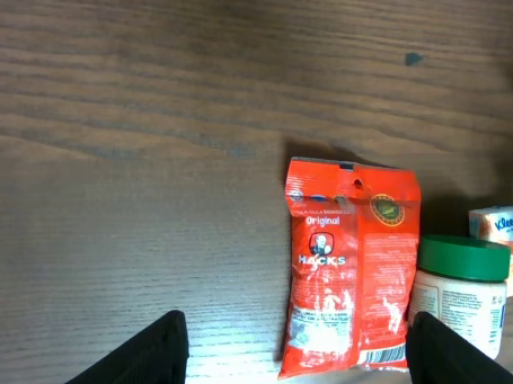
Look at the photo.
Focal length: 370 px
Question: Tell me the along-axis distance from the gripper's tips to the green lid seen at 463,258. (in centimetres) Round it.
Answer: approx. 14 centimetres

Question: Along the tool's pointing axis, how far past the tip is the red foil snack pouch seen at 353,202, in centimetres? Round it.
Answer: approx. 17 centimetres

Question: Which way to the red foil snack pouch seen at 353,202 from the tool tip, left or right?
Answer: right

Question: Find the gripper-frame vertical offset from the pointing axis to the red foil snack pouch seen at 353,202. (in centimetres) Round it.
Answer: 4 centimetres down

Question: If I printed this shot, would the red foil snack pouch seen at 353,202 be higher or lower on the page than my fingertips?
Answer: higher

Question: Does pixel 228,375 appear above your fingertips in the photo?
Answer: no

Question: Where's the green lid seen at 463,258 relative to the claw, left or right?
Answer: right

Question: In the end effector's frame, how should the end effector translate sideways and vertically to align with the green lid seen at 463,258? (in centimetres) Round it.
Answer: 12 centimetres right, 7 centimetres down

